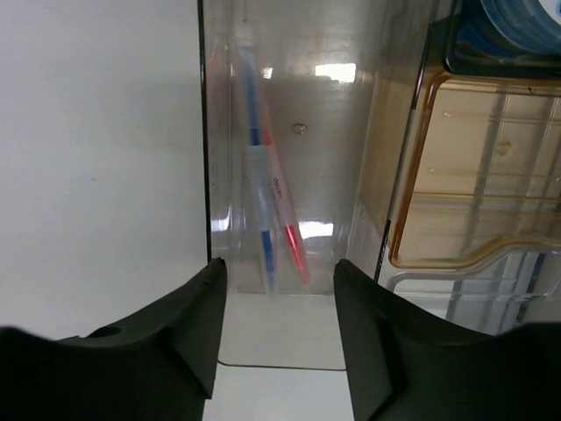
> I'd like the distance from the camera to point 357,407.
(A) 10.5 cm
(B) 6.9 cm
(A) 10.5 cm
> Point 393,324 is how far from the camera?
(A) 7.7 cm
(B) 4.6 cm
(A) 7.7 cm
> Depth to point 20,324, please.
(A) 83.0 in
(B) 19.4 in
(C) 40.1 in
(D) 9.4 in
(D) 9.4 in
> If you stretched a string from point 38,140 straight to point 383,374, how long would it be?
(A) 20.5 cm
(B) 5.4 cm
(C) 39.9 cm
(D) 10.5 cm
(A) 20.5 cm
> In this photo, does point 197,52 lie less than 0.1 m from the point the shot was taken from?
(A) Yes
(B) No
(B) No
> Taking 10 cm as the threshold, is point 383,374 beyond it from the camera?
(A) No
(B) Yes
(A) No
